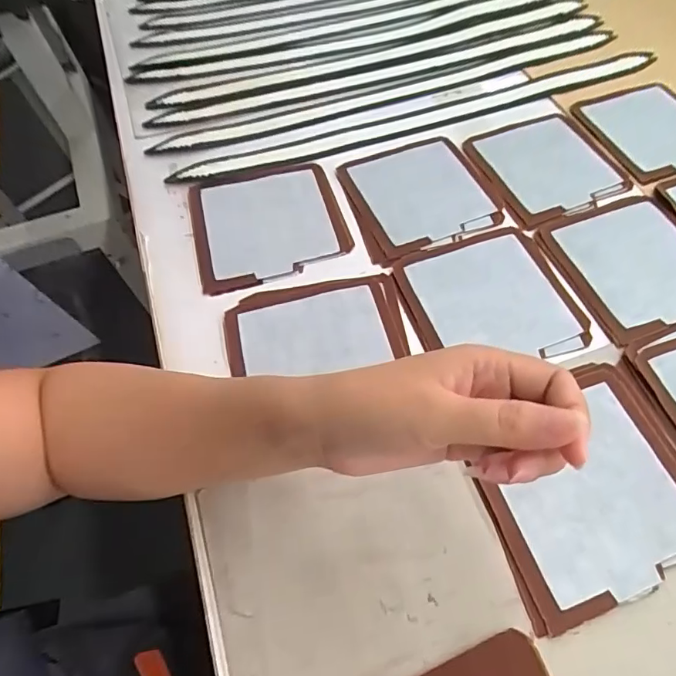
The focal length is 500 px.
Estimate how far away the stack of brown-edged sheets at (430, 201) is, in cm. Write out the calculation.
Opposite edges: (357, 220), (479, 176)
Actual size ≈ 12.4 cm
Apparent size = √((479 − 357)² + (220 − 176)²) = 130 px
Distance = focal length × actual size / apparent size = 500 × 12.4 / 130 = 47.7 cm
